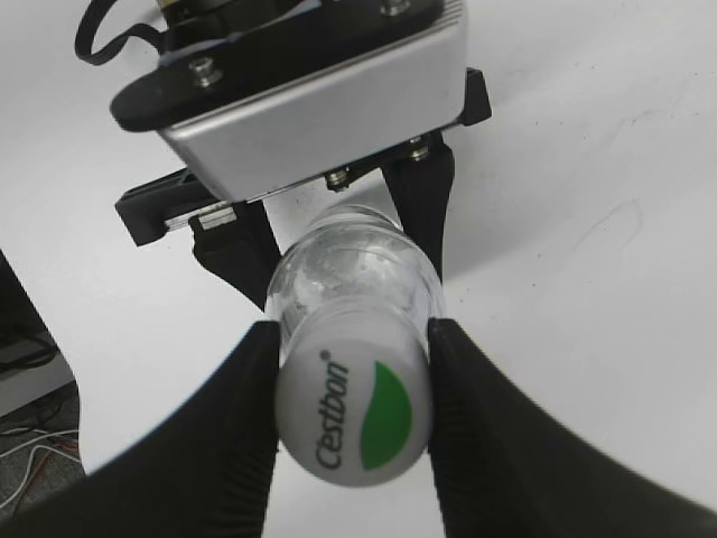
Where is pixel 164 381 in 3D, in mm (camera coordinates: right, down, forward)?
(-103, 70, 291)

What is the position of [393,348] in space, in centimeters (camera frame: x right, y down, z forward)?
(0.6, 1.8, 9.8)

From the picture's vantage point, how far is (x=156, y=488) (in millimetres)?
64

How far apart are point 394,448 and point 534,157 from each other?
0.20 metres

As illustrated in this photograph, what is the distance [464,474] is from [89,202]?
0.25 metres

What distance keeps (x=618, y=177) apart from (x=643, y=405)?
11.8 cm

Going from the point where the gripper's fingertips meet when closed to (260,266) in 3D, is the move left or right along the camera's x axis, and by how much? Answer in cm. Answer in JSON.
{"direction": "left", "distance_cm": 3.6}

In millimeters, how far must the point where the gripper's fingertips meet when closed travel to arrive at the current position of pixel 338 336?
25

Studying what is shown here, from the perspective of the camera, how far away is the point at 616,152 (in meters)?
0.27

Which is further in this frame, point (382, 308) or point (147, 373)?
point (147, 373)

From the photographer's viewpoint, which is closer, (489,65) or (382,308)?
(382,308)

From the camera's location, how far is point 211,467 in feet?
0.23

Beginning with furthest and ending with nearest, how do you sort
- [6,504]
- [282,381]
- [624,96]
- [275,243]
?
1. [6,504]
2. [624,96]
3. [275,243]
4. [282,381]

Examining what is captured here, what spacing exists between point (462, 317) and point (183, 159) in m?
0.19

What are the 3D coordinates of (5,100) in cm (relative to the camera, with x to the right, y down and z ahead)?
(-17.2, -7.2, 26.8)

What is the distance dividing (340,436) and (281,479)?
0.731ft

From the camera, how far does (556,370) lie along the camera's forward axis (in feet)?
0.93

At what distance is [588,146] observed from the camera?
0.870 feet

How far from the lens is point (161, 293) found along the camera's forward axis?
0.28 meters

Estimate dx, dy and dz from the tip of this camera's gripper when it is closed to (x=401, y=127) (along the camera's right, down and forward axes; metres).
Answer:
(0.010, -0.053, 0.005)

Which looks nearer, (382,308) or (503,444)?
(503,444)

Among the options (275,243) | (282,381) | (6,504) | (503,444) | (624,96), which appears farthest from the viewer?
(6,504)

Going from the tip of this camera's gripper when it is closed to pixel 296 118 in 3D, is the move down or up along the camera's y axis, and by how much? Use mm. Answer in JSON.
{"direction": "up", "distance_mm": 53}

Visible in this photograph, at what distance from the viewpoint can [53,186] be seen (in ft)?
0.90

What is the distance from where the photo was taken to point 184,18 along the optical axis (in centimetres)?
16.4

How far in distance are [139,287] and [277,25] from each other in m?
0.19

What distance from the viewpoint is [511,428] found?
0.08 metres
